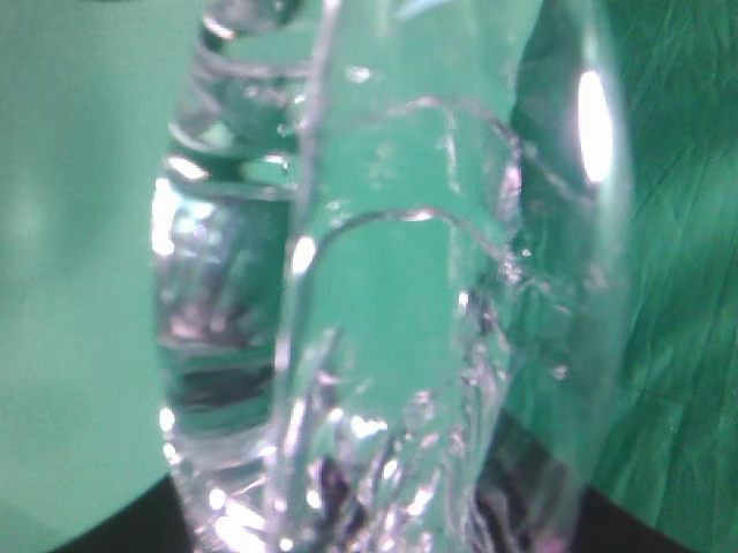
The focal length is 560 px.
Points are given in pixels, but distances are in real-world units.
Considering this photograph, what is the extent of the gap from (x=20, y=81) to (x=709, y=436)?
1.376 ft

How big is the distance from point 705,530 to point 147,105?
40.1 centimetres

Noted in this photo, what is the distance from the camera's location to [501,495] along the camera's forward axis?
85 mm

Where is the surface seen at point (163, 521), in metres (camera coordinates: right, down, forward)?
(-0.025, 0.032, 0.069)

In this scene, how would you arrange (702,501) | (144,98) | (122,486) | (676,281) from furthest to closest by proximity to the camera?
(676,281), (702,501), (122,486), (144,98)

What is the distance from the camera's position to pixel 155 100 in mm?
176

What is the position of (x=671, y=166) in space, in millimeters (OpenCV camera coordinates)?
(228, -69, 432)

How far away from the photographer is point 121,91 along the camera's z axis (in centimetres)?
16.5

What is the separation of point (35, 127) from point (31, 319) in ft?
0.17

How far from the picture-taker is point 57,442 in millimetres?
170

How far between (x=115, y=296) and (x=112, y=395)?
0.110ft

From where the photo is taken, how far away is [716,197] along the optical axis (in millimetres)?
415

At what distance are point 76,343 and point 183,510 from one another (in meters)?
0.12

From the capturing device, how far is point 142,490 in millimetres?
204

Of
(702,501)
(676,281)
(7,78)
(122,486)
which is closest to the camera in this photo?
(7,78)

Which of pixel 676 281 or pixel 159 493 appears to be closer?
pixel 159 493

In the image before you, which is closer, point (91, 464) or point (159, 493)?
point (159, 493)

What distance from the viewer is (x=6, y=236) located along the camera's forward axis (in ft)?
0.48

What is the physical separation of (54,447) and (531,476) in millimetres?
149

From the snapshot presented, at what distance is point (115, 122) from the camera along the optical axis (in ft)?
0.54

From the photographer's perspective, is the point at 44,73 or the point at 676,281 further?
the point at 676,281

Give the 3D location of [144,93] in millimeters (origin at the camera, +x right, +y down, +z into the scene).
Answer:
(-68, -49, 172)

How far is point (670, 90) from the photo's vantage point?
45.1 centimetres
